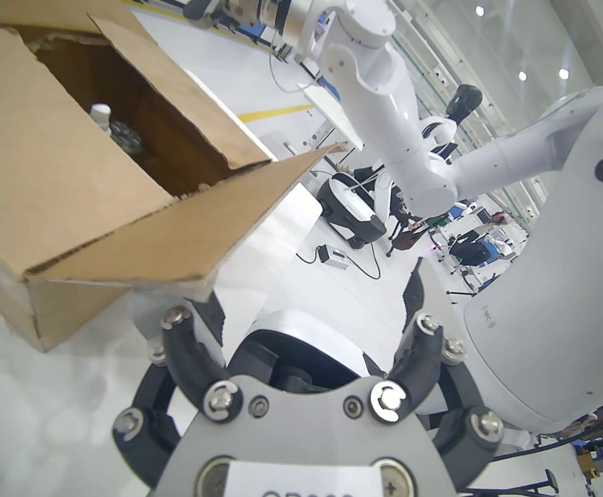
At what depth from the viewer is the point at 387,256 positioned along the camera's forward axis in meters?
2.596

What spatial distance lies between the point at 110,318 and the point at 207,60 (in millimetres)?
3053

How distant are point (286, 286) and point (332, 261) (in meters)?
0.499

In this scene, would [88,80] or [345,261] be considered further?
[345,261]

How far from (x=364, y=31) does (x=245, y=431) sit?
0.374 metres

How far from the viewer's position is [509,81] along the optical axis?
461.8 centimetres

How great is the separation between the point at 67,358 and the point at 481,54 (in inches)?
306.21

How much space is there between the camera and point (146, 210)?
17.3 cm

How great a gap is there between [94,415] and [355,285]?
69.06 inches

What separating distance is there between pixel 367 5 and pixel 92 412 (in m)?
0.530

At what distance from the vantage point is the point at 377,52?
28.3cm

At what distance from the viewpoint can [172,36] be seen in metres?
2.043

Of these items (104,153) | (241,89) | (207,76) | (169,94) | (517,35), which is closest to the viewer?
(104,153)

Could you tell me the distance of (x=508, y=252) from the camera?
13.425ft

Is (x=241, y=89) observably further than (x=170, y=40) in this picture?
Yes

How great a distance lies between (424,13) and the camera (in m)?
5.038

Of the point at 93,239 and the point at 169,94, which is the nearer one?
the point at 93,239

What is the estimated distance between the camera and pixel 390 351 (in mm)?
1683

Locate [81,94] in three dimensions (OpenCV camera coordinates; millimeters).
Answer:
(-304, -206, 273)

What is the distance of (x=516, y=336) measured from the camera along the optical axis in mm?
279

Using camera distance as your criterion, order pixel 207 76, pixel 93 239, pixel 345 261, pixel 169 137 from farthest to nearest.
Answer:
1. pixel 207 76
2. pixel 345 261
3. pixel 169 137
4. pixel 93 239

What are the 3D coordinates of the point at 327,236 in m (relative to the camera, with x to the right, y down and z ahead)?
(0.177, -0.108, 1.969)

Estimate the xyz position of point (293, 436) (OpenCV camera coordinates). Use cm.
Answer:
(-0.4, 4.5, 5.2)
